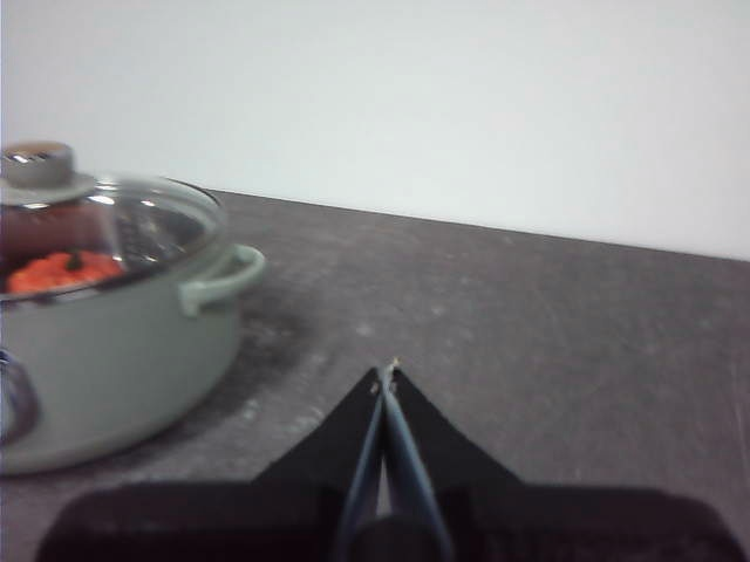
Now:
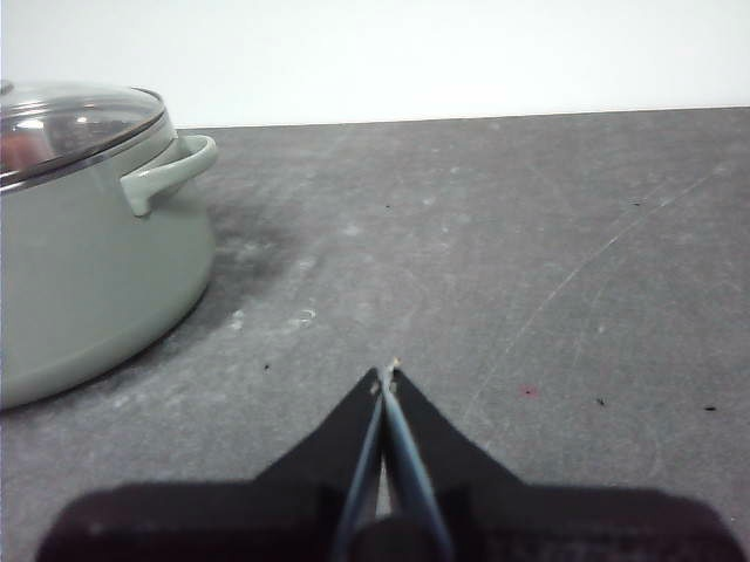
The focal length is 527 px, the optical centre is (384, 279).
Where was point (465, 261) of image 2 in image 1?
[464, 382]
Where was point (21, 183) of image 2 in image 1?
[97, 292]
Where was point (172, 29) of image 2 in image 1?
[227, 106]
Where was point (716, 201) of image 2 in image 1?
[697, 358]
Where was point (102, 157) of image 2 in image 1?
[169, 270]
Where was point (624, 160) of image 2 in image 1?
[619, 299]
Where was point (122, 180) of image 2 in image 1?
[181, 288]
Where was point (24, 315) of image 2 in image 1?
[74, 397]
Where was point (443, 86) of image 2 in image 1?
[464, 194]
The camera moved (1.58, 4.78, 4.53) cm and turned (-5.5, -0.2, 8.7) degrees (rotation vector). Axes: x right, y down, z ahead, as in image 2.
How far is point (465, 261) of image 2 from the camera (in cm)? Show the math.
In image 1: (464, 382)
Lens distortion: small
Without the rotation = (464, 382) rotated by (5.5, 0.2, -8.7) degrees = (476, 317)
Shift in y = 317 - 261 = 56 px
Pixels from centre = 317 - 279 = 38 px
Depth = (focal length * move down - pixels from centre * move ahead) / shift = (527 * 4.78 - 38 * 4.53) / 56 = (2519.06 - 172.14) / 56 = 2346.92 / 56 = 41.9 cm
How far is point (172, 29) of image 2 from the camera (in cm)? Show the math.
In image 1: (227, 106)
Lens distortion: small
Without the rotation = (227, 106) rotated by (5.5, 0.2, -8.7) degrees = (194, 75)
Shift in y = 75 - 29 = 46 px
Pixels from centre = 75 - 279 = -204 px
Depth = (focal length * move down - pixels from centre * move ahead) / shift = (527 * 4.78 - (-204) * 4.53) / 46 = (2519.06 - (-924.12)) / 46 = 3443.18 / 46 = 74.9 cm
